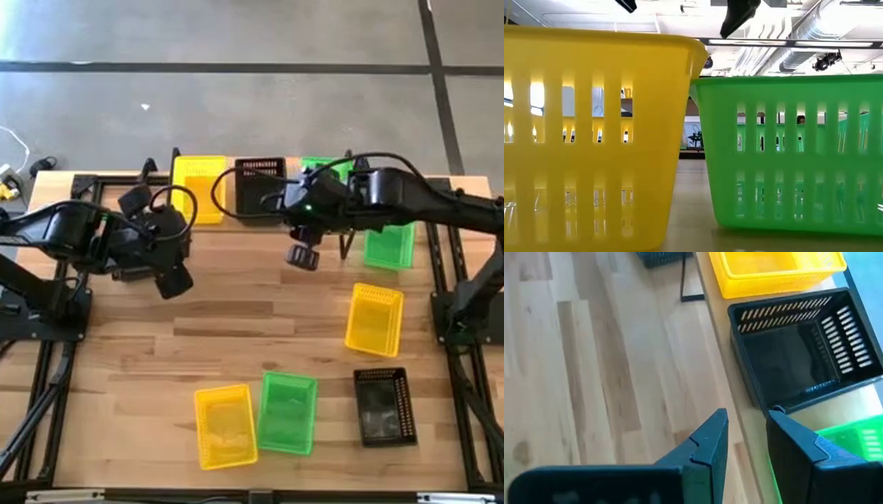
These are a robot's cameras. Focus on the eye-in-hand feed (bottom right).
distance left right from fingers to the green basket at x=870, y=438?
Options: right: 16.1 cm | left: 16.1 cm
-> right: 16.1 cm
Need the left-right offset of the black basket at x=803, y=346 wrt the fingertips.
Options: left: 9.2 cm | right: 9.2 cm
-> right: 9.2 cm
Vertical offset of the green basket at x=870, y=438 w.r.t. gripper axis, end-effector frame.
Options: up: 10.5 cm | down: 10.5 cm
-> down: 10.5 cm
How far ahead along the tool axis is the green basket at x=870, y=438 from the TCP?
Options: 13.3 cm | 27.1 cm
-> 13.3 cm
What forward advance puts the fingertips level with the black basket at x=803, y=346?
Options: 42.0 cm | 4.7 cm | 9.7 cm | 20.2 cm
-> 20.2 cm
